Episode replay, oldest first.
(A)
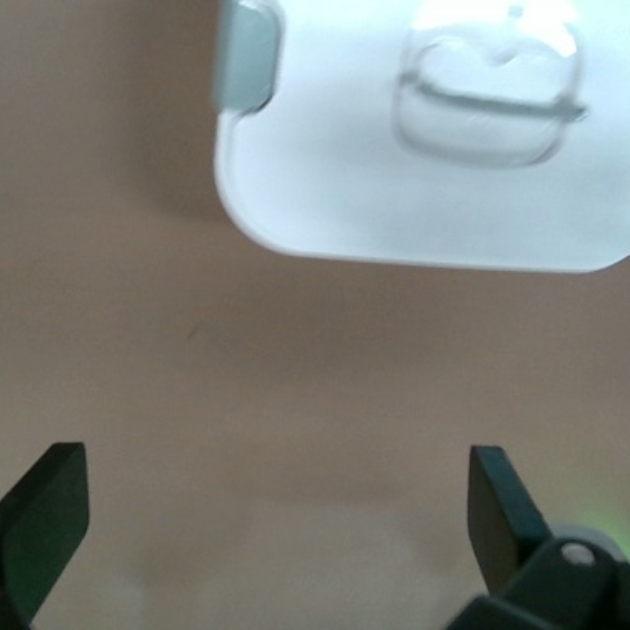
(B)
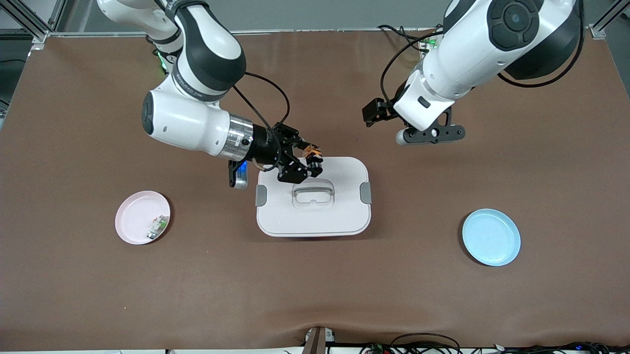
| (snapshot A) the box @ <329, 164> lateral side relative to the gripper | right |
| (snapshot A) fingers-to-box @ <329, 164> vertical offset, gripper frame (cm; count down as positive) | -8.5 |
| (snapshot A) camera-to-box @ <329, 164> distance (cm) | 39.9 |
